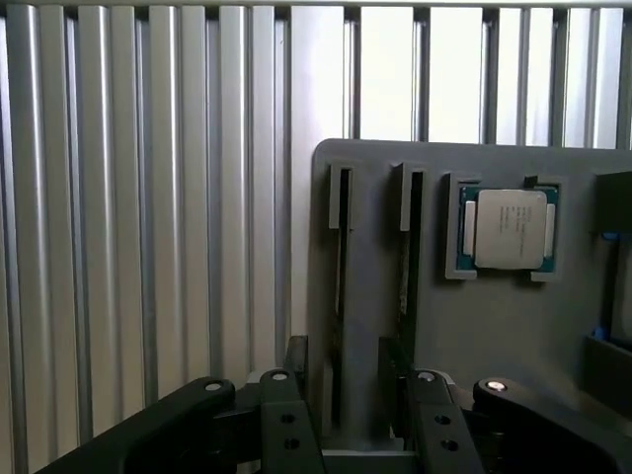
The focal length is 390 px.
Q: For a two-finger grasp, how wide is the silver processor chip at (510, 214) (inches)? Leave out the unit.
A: 1.5
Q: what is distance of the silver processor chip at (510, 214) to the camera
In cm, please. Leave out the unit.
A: 20.5
